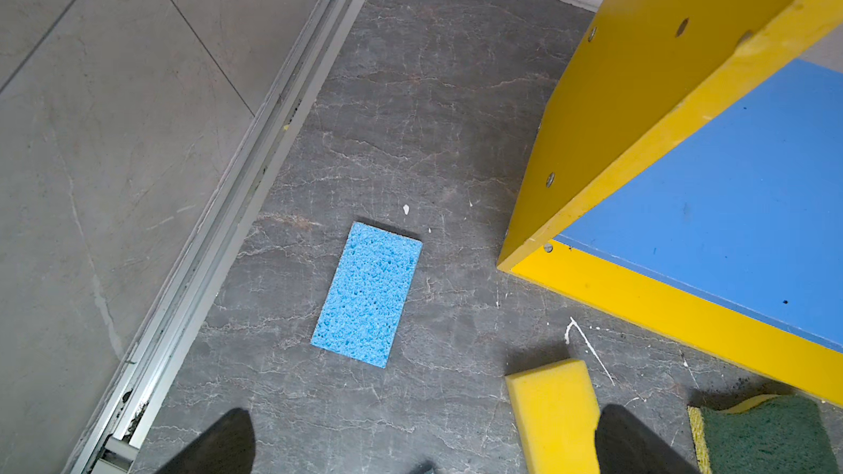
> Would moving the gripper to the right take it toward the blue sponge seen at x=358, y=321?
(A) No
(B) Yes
A
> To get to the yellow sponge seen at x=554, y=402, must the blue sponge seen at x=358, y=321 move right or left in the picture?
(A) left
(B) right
B
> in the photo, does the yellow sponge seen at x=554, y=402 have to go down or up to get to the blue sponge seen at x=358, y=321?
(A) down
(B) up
B
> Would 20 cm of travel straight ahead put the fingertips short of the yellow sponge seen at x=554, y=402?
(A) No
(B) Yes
A
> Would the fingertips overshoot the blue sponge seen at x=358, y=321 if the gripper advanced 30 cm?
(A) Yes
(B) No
A
